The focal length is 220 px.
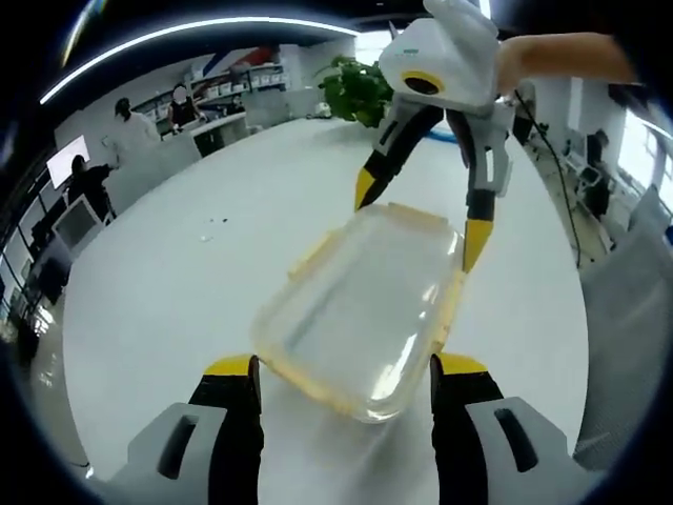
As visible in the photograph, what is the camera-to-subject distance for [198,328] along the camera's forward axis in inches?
7.96

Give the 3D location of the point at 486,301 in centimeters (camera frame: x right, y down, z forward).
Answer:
(15.8, 5.4, 20.6)

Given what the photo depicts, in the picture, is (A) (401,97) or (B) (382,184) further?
(B) (382,184)

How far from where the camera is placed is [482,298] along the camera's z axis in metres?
0.210

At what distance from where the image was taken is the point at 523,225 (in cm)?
29.7

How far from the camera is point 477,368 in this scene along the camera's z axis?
7.8 cm

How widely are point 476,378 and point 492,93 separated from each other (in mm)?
154

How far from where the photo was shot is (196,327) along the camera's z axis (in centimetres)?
20.3

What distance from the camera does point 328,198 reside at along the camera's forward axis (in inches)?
14.78

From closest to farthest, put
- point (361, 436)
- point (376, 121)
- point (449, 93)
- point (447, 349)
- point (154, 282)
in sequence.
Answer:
point (449, 93)
point (361, 436)
point (447, 349)
point (154, 282)
point (376, 121)

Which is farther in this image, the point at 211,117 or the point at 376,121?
the point at 211,117

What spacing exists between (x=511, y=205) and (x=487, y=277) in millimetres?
229

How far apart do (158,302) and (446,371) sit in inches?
13.36

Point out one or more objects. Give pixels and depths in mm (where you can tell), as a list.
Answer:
- yellow latches (315, 254)
- clear plastic food container (363, 310)
- leafy potted plant (358, 88): 520 mm

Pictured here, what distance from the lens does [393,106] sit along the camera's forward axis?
16.5cm

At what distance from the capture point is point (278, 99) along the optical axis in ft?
6.103

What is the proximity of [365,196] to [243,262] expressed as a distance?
0.588 ft

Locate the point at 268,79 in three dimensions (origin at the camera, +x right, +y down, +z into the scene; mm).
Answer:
(-1743, -4034, 3818)
